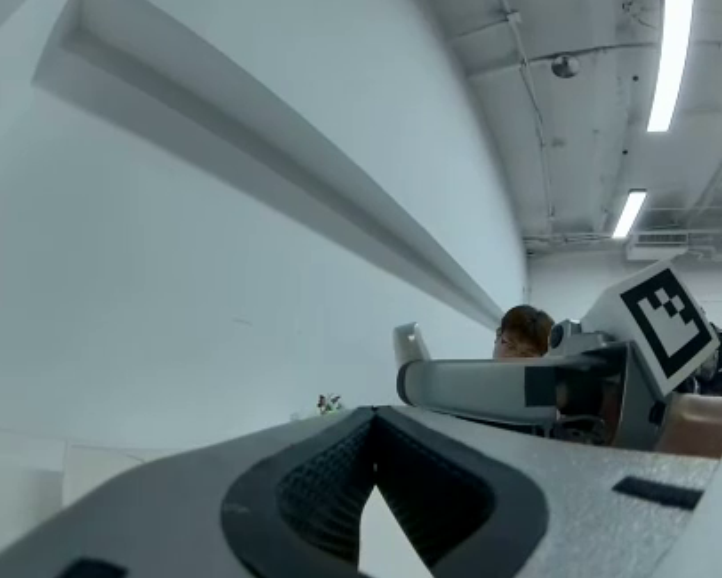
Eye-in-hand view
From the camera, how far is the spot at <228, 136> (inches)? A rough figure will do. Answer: ~22 inches
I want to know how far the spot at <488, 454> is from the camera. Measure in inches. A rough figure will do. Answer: ~3 inches
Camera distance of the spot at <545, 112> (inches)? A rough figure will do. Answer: ~78 inches
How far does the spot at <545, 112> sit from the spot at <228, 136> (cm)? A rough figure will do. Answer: ~287 centimetres
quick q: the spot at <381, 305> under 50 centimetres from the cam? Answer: nope
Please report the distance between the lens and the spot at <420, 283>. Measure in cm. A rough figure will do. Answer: ~132 centimetres
